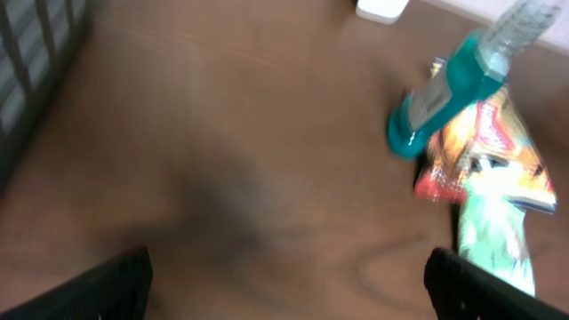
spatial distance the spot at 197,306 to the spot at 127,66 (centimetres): 23
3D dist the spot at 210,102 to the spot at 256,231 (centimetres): 14
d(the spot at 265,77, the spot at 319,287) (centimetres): 23
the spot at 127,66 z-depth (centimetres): 28
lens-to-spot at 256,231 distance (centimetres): 24
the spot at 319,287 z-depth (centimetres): 24
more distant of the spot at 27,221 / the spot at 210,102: spot at 210,102
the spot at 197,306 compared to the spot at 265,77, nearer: spot at 197,306
